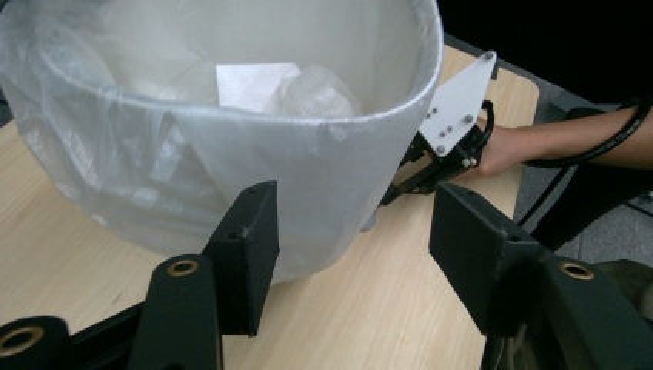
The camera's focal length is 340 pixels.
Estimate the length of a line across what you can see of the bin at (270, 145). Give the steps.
Real size ≈ 19.3 cm
Edges: (26, 141), (408, 141)
Apparent size = 408 - 26 = 382 px
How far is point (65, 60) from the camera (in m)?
0.147
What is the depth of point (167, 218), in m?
0.176
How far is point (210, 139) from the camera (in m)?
0.143
